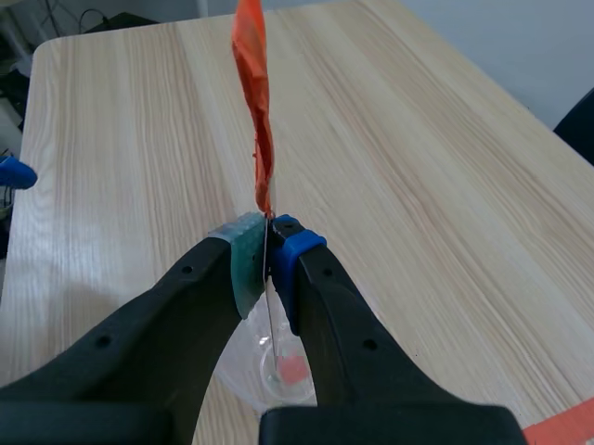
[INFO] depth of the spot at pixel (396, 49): 0.545 metres
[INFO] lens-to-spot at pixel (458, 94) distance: 0.480 metres
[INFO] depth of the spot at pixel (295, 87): 0.482 metres
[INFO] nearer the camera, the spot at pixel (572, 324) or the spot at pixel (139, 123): The spot at pixel (572, 324)
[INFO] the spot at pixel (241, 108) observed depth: 0.454 metres
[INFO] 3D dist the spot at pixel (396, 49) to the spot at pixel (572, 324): 0.434 metres
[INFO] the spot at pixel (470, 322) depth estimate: 0.293 metres
